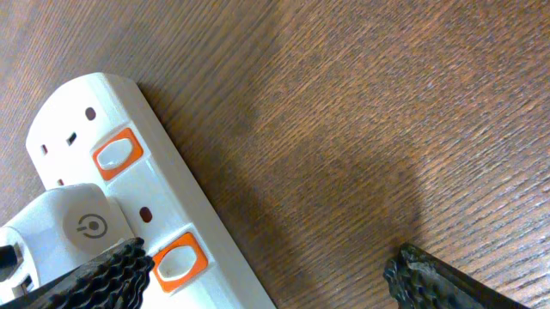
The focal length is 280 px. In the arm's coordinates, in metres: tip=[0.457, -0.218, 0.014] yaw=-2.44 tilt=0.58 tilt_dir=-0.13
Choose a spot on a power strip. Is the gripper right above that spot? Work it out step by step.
Power strip: pixel (100, 144)
Spot straight below the gripper: (296, 234)
Error right in the image ≈ -0.087 m
Error up in the image ≈ 0.038 m
Image right, in the arm's axes = (cos(yaw), sin(yaw)) = (cos(-2.44), sin(-2.44)) = (-0.764, -0.645)
Image up, in the arm's axes = (-sin(yaw), cos(yaw)) = (0.645, -0.764)
Move = error right · image right + error up · image up = -0.087 · (-0.764, -0.645) + 0.038 · (0.645, -0.764) = (0.091, 0.027) m
Target = tip + move = (0.457, -0.218) + (0.091, 0.027) = (0.548, -0.191) m
Length of the move = √(0.091² + 0.027²) = 0.095 m
Lined up (within 0.02 m)? 0.095 ≥ 0.02, so no
